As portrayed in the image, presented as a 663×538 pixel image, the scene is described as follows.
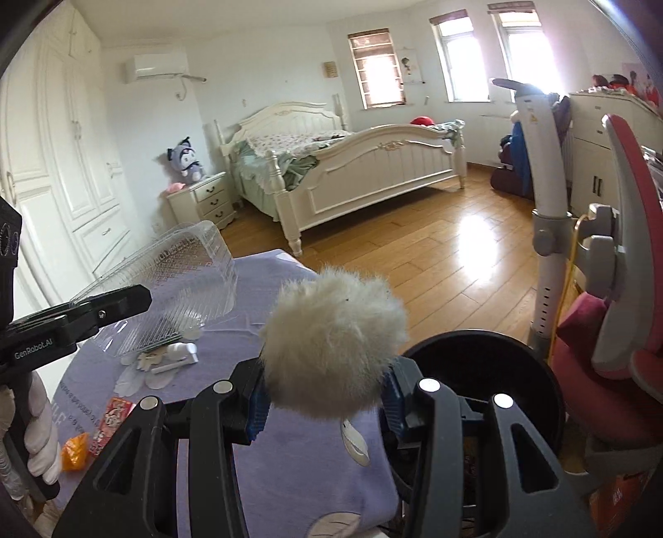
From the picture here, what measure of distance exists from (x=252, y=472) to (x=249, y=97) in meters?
3.761

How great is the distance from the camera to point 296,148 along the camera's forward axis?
149.6 cm

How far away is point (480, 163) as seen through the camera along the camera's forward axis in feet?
8.715

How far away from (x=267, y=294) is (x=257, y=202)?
2.011 metres

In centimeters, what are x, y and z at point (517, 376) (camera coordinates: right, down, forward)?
(29.9, 15.5, 28.8)

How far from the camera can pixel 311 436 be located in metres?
0.170

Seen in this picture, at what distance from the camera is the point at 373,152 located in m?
1.640

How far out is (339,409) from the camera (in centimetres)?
8.2

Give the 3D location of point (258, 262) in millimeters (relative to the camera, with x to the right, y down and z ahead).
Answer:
(-114, -24, 428)

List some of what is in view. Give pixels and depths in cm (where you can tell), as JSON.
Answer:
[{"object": "black trash bin", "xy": [485, 373], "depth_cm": 33.8}, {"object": "red wrapper", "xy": [112, 422]}, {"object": "white floor appliance", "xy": [547, 199]}, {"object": "orange wrapper", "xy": [75, 451]}, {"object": "white fluffy ball", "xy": [336, 335], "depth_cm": 8.0}]

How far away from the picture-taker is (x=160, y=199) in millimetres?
2252

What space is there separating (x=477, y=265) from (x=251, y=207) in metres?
2.599

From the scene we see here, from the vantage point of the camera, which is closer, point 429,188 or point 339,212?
point 339,212

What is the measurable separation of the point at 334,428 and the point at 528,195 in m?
2.524

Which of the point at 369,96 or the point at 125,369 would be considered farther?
the point at 369,96

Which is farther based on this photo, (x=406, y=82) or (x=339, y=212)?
(x=406, y=82)

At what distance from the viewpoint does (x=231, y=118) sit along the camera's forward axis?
8.995ft

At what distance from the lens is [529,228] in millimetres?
1340
